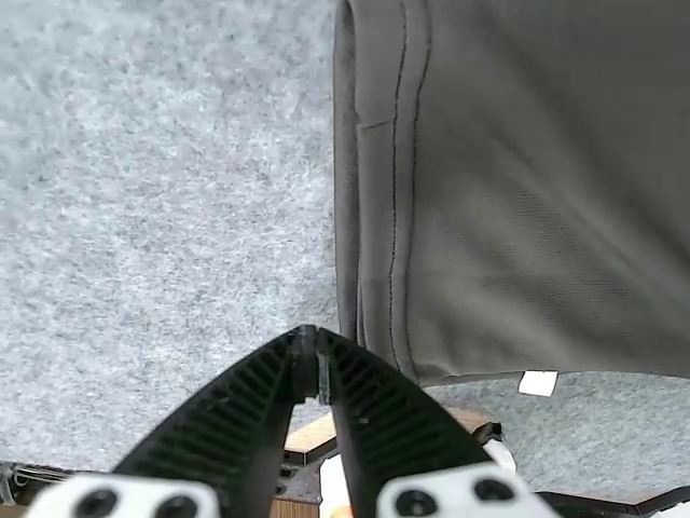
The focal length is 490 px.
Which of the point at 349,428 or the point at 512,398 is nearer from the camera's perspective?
the point at 349,428

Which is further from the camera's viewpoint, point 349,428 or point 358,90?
point 358,90

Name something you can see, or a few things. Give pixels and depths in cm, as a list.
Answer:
- small white label (536, 382): 23.2 cm

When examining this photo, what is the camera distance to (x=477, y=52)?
142 mm

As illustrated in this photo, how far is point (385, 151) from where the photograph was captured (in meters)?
0.16

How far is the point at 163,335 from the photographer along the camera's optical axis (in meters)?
0.20

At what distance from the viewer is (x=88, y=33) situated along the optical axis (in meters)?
0.13

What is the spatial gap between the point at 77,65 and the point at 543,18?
131mm

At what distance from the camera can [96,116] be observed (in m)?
0.15

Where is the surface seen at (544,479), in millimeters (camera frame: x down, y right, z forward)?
(131, 124, 288)

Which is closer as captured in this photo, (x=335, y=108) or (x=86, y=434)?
(x=335, y=108)

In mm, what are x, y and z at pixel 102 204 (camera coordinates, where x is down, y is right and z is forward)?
(-17, -76, 163)

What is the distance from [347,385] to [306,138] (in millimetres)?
82

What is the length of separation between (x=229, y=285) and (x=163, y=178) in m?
0.05

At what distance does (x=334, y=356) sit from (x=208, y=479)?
44 mm

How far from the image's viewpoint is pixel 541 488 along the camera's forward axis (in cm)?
29.4

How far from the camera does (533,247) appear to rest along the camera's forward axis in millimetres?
184

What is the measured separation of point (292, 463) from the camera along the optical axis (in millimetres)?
259
